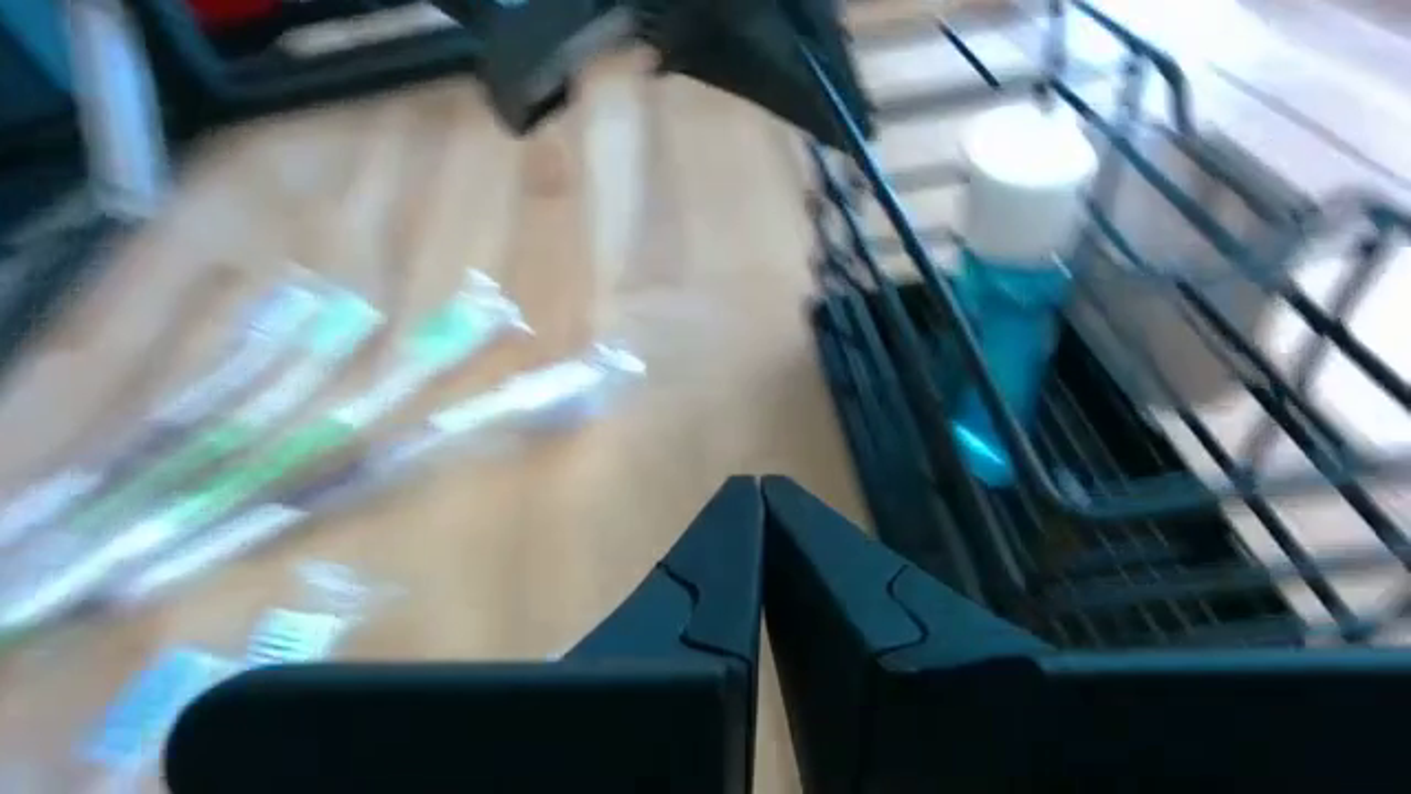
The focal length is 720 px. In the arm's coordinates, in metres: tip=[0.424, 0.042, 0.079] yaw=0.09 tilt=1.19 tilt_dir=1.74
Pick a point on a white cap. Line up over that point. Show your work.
White cap: pixel (1030, 175)
Spot straight below the gripper: (820, 723)
Gap right in the picture ≈ 0.055 m
Gap up in the picture ≈ 0.057 m
Picture right, in the arm's axes = (cos(yaw), sin(yaw)) = (cos(0.09), sin(0.09)) = (0.996, 0.090)
Picture up, in the arm's axes = (-sin(yaw), cos(yaw)) = (-0.090, 0.996)
Move = gap right × picture right + gap up × picture up = 0.055 × (0.996, 0.090) + 0.057 × (-0.090, 0.996) = (0.050, 0.062) m
Goal = tip + move = (0.424, 0.042) + (0.050, 0.062) = (0.474, 0.104) m
Length of the move = √(0.050² + 0.062²) = 0.080 m
Lined up before moving (within 0.02 m)? 0.080 ≥ 0.02, so no
